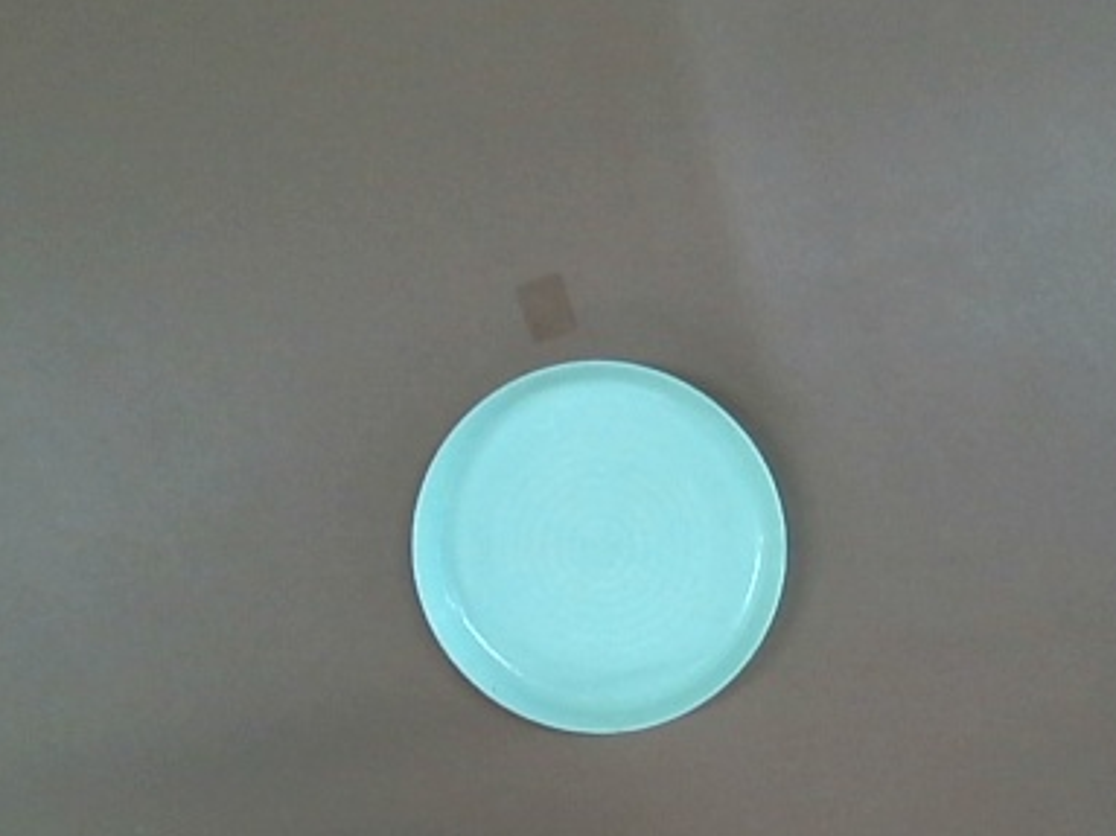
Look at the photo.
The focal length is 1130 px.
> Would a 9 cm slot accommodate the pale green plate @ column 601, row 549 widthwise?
No
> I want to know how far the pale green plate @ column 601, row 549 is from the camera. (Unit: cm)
57.4
